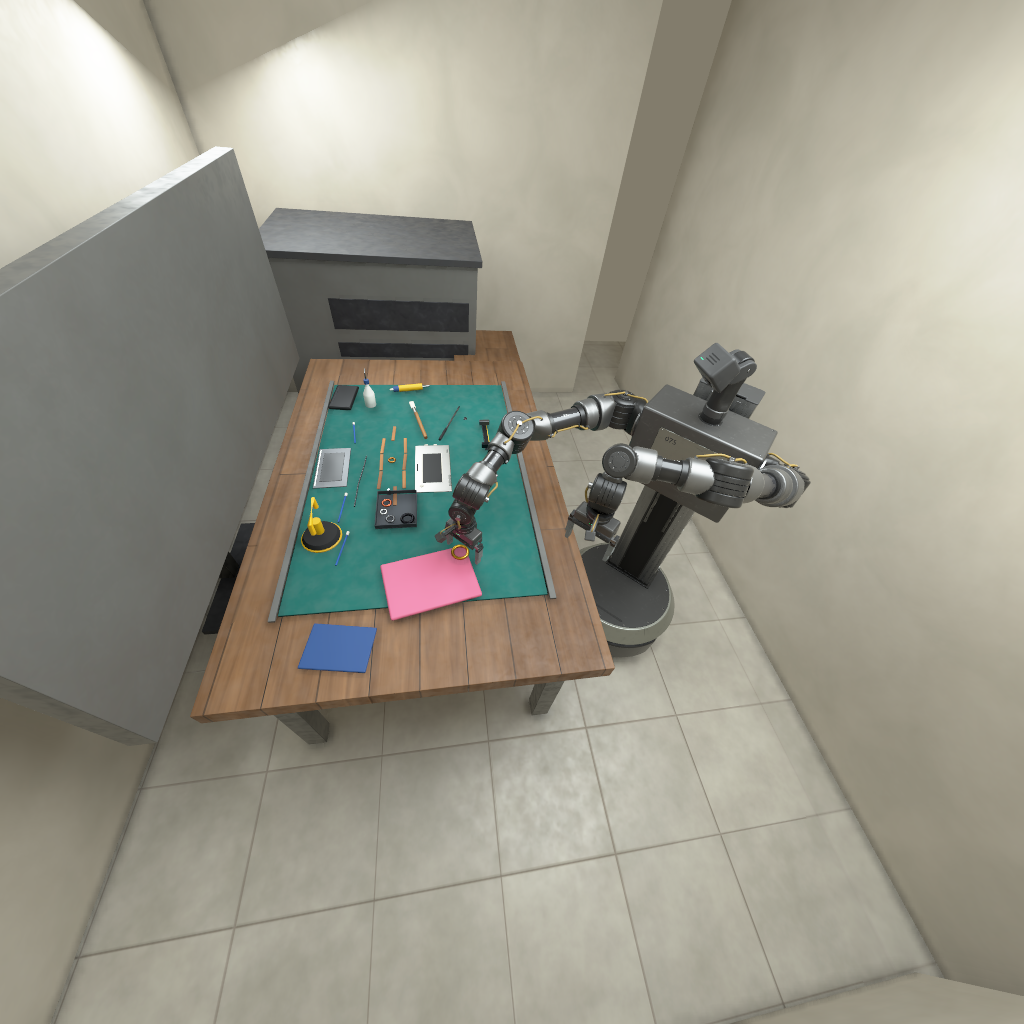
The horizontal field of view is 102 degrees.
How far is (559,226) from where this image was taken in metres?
2.539

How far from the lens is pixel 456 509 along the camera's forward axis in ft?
3.732

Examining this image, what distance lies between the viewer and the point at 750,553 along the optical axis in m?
2.130

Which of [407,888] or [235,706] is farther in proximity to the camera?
[407,888]

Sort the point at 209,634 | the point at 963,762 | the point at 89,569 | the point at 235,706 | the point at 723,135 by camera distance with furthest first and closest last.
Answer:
the point at 723,135
the point at 209,634
the point at 963,762
the point at 235,706
the point at 89,569

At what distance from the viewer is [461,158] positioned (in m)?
2.231

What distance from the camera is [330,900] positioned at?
1342 mm

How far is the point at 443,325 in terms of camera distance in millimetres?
2156

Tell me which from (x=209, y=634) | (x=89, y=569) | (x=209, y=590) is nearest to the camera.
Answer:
(x=89, y=569)

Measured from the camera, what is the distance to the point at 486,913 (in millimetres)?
1356

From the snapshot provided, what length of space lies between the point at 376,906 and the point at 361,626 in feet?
3.177

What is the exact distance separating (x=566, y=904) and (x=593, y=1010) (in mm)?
240

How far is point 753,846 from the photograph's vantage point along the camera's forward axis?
1540 millimetres

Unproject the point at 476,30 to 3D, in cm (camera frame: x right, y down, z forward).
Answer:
(-16.4, -222.4, 189.8)

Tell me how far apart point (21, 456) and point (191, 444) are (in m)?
0.482

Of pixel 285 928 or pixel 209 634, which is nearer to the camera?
pixel 285 928

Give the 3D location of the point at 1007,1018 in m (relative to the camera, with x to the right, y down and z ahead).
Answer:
(1.219, 1.246, 1.011)

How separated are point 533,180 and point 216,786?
3254 mm

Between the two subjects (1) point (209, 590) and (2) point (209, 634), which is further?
(2) point (209, 634)

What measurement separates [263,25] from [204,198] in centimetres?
128.4

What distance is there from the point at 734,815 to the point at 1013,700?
37.67 inches

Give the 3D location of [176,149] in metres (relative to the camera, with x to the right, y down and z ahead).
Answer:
(-1.543, -1.668, 1.891)

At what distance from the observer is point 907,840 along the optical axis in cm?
144.7
